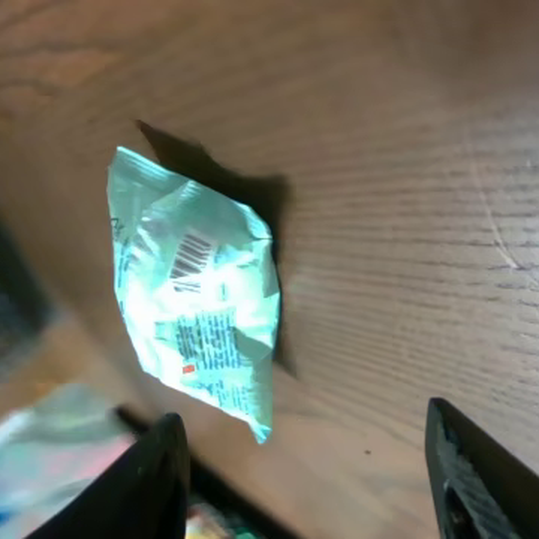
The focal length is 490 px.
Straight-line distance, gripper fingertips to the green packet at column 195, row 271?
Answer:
Roughly 9.5 centimeters.
